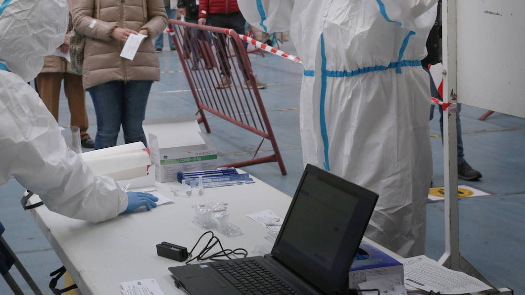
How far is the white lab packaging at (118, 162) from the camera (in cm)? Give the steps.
Opposite edges: (85, 163), (148, 152)
Actual size ≈ 23.2 cm
Size in pixels = √((148 − 85)² + (163 − 152)²) = 64 px
Focal length ≈ 600 px
Depth = focal length × actual size ÷ size in pixels = 600 × 23.2 ÷ 64 = 217.5 cm
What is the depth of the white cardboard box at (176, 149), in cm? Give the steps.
Opposite edges: (161, 118), (176, 182)
Actual size ≈ 25.2 cm
Size in pixels = √((176 − 161)² + (182 − 118)²) = 66 px
Depth = focal length × actual size ÷ size in pixels = 600 × 25.2 ÷ 66 = 229.1 cm
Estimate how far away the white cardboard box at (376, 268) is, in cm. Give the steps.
Opposite edges: (348, 273), (403, 273)
Actual size ≈ 12.2 cm
Size in pixels = 403 − 348 = 55 px
Depth = focal length × actual size ÷ size in pixels = 600 × 12.2 ÷ 55 = 133.1 cm
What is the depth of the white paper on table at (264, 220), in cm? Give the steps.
Opposite edges: (248, 214), (277, 232)
Actual size ≈ 10.6 cm
Size in pixels = √((277 − 248)² + (232 − 214)²) = 34 px
Depth = focal length × actual size ÷ size in pixels = 600 × 10.6 ÷ 34 = 187.1 cm
